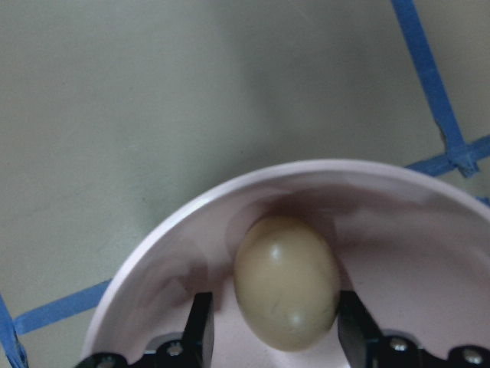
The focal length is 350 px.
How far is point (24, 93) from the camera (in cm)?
16.9
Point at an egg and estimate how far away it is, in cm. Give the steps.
Position in the image: (287, 283)
Edge pixels: (287, 217), (287, 351)
Apparent span = 351 − 217 = 134 px
Real span ≈ 5.4 cm
Depth = focal length × real span ÷ apparent span = 350 × 5.4 ÷ 134 = 14.1 cm
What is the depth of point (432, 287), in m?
0.16
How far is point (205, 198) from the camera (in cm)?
16.1
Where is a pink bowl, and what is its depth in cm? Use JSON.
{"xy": [413, 231], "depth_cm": 16.0}
